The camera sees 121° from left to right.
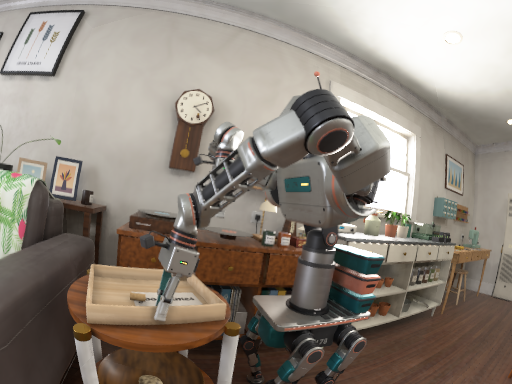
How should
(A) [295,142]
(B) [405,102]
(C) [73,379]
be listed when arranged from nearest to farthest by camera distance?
1. (A) [295,142]
2. (C) [73,379]
3. (B) [405,102]

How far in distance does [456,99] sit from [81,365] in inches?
143.31

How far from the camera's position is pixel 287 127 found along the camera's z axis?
1.277 feet

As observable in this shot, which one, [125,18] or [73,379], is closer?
[73,379]

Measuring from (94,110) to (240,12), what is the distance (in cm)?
140.2

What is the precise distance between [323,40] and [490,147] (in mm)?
3638

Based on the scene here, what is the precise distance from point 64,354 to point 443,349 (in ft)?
8.07

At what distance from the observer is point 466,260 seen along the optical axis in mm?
2037

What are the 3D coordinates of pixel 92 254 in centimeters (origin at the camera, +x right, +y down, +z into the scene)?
(-85.7, 32.8, 104.0)

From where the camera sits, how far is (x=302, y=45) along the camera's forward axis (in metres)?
1.90

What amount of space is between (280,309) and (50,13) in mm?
2793

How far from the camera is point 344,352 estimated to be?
79.6 centimetres

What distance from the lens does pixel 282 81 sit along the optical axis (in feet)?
6.06

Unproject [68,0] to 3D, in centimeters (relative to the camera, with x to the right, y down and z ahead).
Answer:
(-166.3, -169.9, 119.1)

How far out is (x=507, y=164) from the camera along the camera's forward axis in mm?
2452

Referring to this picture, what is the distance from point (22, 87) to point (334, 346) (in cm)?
316.0

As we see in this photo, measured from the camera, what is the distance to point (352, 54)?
1980mm

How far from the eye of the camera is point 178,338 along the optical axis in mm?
459

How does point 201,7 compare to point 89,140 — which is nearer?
point 89,140

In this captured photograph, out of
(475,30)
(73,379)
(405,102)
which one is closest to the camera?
(73,379)

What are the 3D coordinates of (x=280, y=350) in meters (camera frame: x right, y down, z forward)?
(0.167, 1.081, 1.403)

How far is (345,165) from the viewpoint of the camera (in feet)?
1.51
